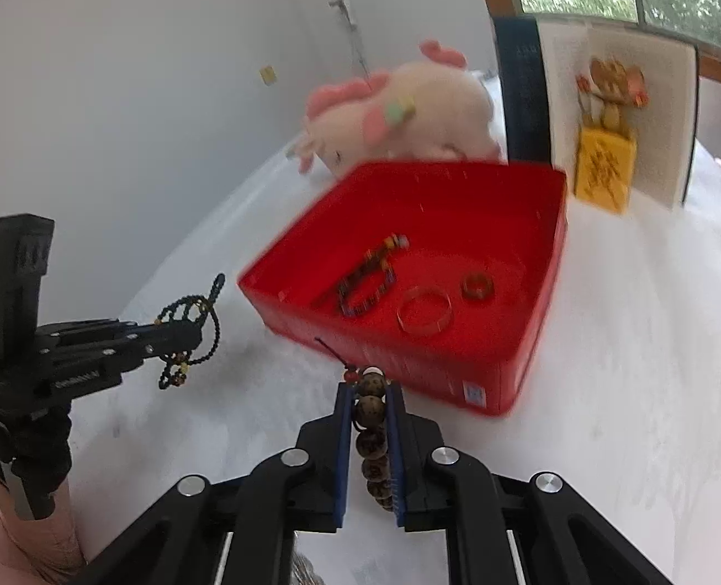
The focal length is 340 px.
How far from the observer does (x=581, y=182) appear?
32.0cm

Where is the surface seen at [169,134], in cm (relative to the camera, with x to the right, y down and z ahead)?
(-72.0, -60.4, 103.4)

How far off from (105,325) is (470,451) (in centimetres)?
27.2

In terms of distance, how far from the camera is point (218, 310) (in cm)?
39.9

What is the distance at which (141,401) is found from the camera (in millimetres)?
331

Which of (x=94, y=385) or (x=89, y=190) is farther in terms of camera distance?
(x=89, y=190)

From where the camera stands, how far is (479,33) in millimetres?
1247

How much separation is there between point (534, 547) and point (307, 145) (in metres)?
0.492

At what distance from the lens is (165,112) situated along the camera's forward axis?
99.2 cm

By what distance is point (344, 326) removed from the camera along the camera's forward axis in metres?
0.224

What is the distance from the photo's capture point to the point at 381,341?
20.8 centimetres

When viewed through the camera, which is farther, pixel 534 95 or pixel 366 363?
pixel 534 95

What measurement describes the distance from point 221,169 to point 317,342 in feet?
4.171

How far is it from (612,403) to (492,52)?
1.785 m

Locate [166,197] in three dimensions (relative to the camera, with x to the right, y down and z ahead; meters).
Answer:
(-0.730, -0.365, 1.092)

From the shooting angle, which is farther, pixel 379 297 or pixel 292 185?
pixel 292 185

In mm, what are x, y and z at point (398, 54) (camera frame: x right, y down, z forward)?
(191, -1258, 1457)

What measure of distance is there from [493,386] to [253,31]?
1735 mm

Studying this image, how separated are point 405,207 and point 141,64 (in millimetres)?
1211

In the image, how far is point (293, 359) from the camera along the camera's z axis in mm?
301

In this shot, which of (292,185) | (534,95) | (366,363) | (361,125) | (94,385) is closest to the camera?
(94,385)

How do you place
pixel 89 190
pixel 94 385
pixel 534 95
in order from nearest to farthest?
pixel 94 385, pixel 534 95, pixel 89 190

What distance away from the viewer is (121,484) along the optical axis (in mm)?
251
